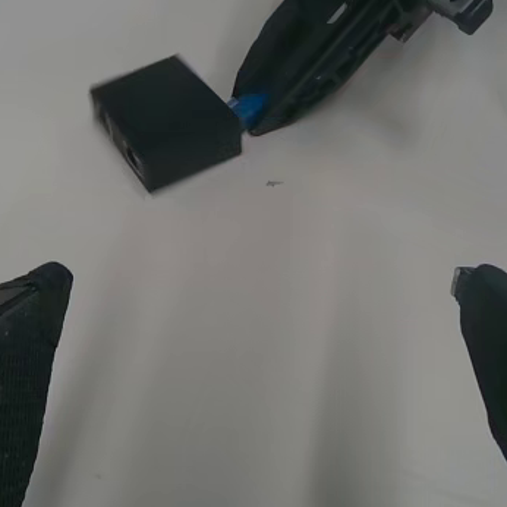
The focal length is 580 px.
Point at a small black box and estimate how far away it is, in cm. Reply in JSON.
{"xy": [161, 116], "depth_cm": 22.9}
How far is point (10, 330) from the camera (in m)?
0.08
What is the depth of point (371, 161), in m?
0.23
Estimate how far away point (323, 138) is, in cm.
24.2
